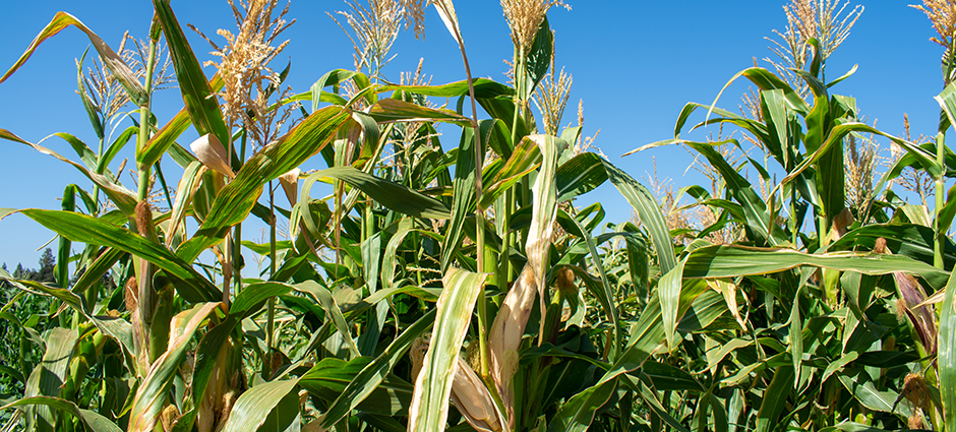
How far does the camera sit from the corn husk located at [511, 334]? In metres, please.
1.025 metres

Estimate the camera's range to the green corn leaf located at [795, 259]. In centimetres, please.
90.2 centimetres

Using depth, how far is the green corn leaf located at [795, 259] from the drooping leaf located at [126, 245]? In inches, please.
42.2 inches

